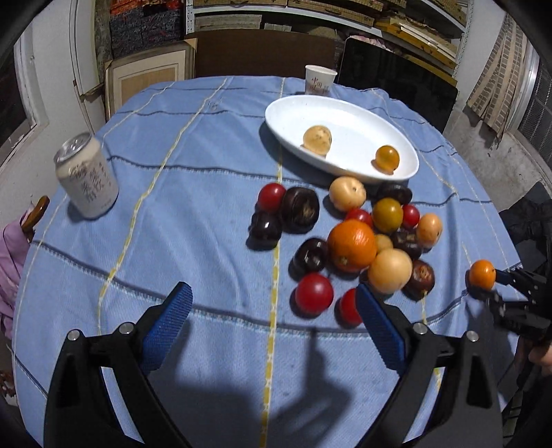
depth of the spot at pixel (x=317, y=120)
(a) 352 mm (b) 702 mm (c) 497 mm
a

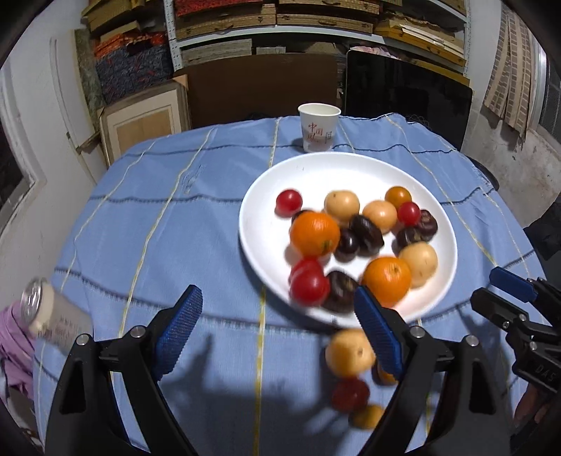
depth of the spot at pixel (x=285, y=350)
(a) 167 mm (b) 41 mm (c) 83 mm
a

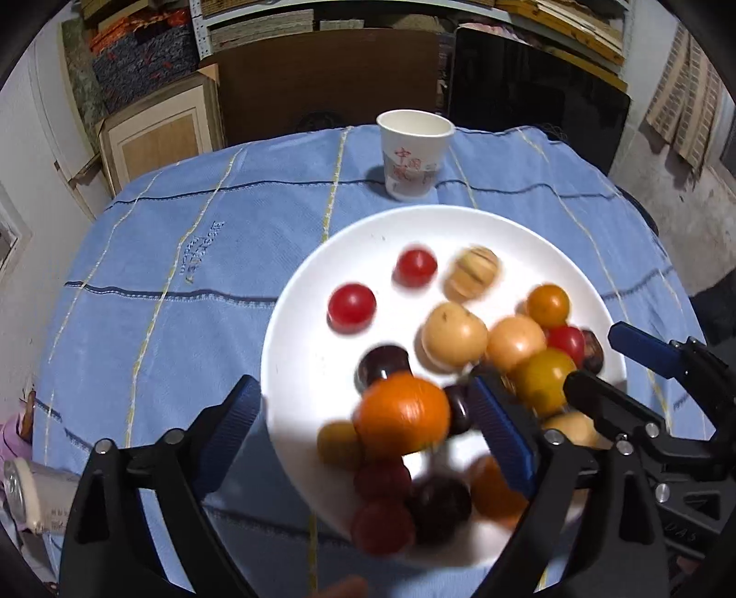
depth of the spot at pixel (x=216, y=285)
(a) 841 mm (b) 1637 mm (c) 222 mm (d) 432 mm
c

